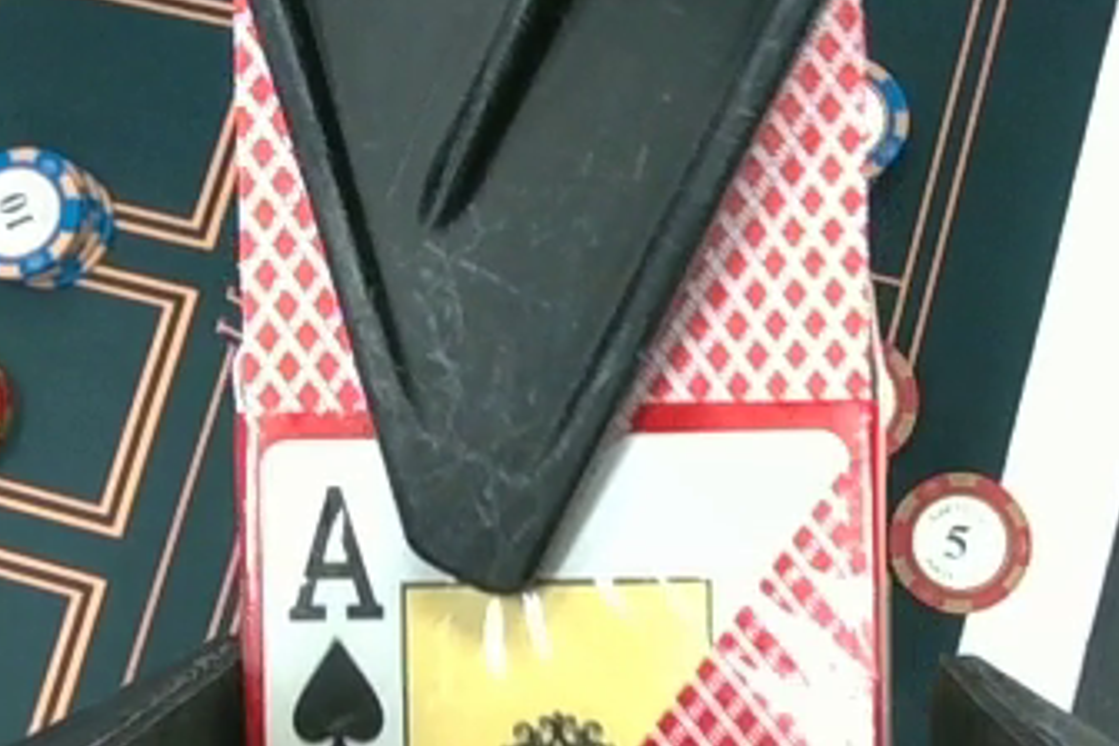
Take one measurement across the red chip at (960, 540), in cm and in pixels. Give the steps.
True span ≈ 3.9 cm
Endpoints: (960, 474), (960, 614)
Span in the image = 614 − 474 = 140 px
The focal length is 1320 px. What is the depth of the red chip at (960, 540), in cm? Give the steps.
Distance = focal length × true span / span in the image = 1320 × 3.9 / 140 = 36.8 cm
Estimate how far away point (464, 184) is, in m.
0.119
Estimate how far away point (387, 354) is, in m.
0.119
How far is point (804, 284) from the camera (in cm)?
12.9
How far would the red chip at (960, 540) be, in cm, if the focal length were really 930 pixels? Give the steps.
Distance = focal length × true span / span in the image = 930 × 3.9 / 140 = 25.9 cm
